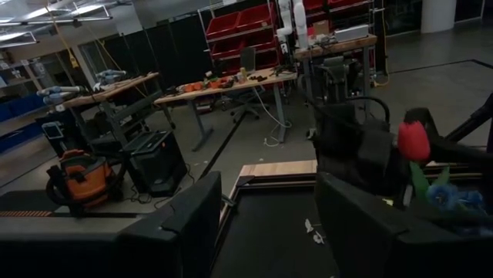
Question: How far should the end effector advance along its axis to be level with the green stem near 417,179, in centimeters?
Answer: 19.5

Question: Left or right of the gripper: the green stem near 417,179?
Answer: right

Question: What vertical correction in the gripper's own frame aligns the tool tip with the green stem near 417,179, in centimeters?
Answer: 10.3 down

